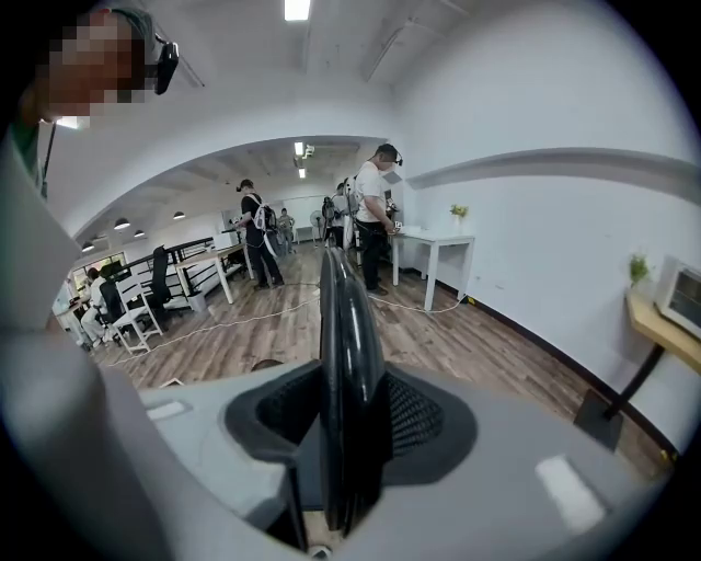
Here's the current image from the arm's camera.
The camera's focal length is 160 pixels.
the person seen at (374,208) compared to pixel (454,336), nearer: Pixel (454,336)
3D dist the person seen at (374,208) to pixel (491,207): 1.18 metres
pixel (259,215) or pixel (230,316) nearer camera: Pixel (230,316)
